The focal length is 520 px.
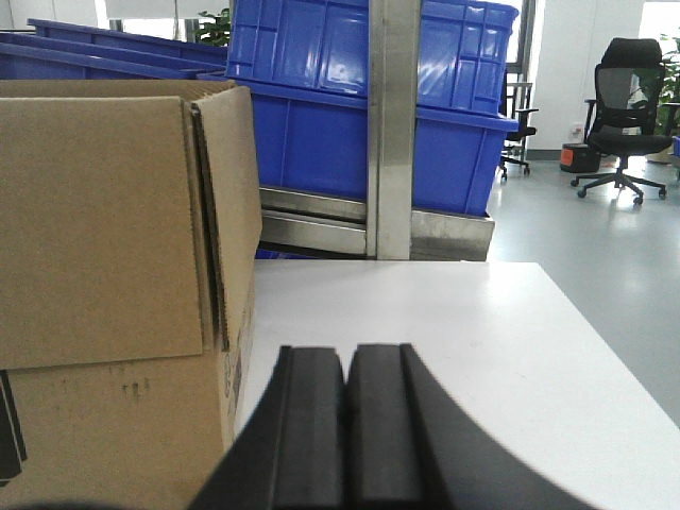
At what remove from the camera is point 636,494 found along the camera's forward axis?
357mm

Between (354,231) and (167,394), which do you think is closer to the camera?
(167,394)

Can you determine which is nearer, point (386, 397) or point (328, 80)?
point (386, 397)

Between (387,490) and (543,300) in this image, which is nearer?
(387,490)

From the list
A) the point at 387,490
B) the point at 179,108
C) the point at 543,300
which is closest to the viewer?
the point at 387,490

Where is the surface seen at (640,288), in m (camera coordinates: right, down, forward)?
(1.380, 0.233, 2.422)

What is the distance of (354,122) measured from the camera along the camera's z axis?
0.775 m

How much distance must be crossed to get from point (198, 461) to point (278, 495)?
28.6 cm

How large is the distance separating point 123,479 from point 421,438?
302 millimetres

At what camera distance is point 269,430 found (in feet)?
0.270

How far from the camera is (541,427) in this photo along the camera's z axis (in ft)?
1.390

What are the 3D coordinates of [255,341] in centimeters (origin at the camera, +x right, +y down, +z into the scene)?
(-9.0, 11.0, 55.3)

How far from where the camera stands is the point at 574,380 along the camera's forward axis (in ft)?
1.581

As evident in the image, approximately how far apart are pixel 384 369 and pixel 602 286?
265.1 centimetres

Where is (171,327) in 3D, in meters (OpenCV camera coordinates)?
(-0.091, 0.049, 0.284)

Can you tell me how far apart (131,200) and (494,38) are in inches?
26.30

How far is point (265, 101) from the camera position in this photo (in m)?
0.770

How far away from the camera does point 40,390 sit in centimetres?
28.6

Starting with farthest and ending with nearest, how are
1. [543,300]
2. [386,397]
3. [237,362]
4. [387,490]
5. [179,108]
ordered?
1. [543,300]
2. [237,362]
3. [179,108]
4. [386,397]
5. [387,490]

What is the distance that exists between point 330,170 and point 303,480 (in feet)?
2.450

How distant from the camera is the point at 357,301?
64.0 centimetres

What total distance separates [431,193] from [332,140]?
17.7 centimetres

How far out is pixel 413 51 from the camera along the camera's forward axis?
67.9 cm
